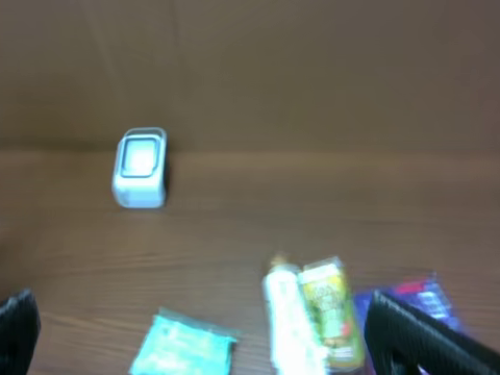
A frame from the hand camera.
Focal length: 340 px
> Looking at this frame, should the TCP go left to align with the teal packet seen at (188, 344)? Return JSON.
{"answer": true}
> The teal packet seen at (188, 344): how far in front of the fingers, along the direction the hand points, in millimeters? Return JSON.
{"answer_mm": 253}
